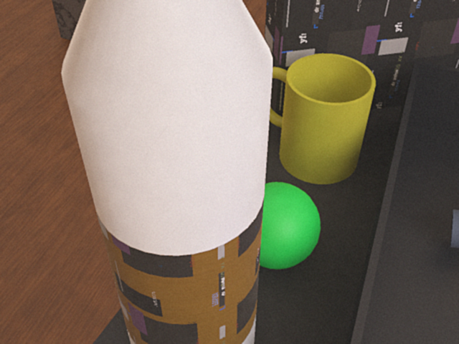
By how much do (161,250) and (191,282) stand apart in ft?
0.096

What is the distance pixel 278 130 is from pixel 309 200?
0.157 meters

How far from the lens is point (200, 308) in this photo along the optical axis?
0.950 feet

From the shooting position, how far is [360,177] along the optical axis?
508 millimetres

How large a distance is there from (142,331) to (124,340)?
8.1 cm

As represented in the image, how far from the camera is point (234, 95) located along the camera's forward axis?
0.205 m

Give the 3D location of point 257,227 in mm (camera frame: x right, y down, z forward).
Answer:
(14, 28, 280)

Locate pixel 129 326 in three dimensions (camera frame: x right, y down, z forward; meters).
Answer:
(-0.061, 0.095, 0.336)

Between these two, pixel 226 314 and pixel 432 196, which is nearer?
pixel 226 314

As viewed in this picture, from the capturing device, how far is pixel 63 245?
1478 mm

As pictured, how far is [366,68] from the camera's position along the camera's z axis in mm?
473

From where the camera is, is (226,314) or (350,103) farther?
(350,103)

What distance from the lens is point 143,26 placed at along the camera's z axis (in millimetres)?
189

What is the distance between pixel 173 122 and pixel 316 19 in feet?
1.066

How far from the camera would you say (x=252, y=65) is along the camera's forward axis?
0.211 metres

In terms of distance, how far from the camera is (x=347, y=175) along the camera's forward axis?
1.658 feet

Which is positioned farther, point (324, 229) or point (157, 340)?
point (324, 229)
